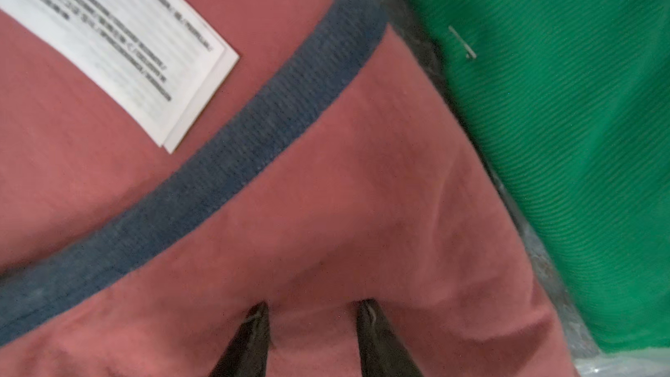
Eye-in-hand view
Moving the cloth at <579, 9> away from the photo's centre by pulling: which side is the puller on, left or right?
1: right 2: left
Answer: 1
The cloth at <579, 9> would vanish from the frame earliest under a pan in which direction, left or right?
1: left 2: right
Answer: 1
